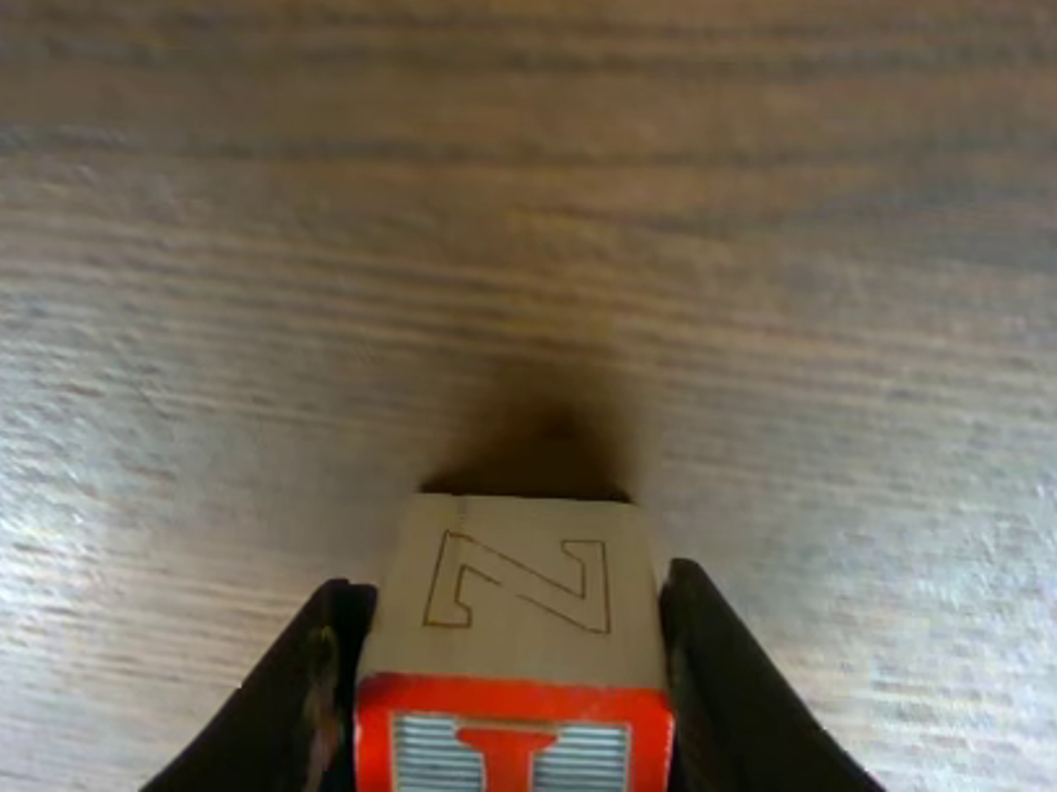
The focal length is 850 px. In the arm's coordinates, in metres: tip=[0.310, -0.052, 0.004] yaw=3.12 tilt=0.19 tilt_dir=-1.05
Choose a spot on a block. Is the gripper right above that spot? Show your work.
Block: at (510, 663)
Going straight down, the gripper lands at: (483, 624)
Gap right in the picture ≈ 0.005 m
Gap up in the picture ≈ 0.008 m (measured in the arm's xy plane; from this camera angle, the point appears below the landing spot)
Picture right, in the arm's axes = (cos(yaw), sin(yaw)) = (cos(3.12), sin(3.12)) = (-1.000, 0.022)
Picture up, in the arm's axes = (-sin(yaw), cos(yaw)) = (-0.022, -1.000)
Move = gap right × picture right + gap up × picture up = 0.005 × (-1.000, 0.022) + 0.008 × (-0.022, -1.000) = (-0.005, -0.008) m
Goal = tip + move = (0.310, -0.052) + (-0.005, -0.008) = (0.305, -0.060) m
Distance to move = √((-0.005)² + (-0.008)²) = 0.009 m
Lined up (within 0.02 m)? 0.009 < 0.02, so yes
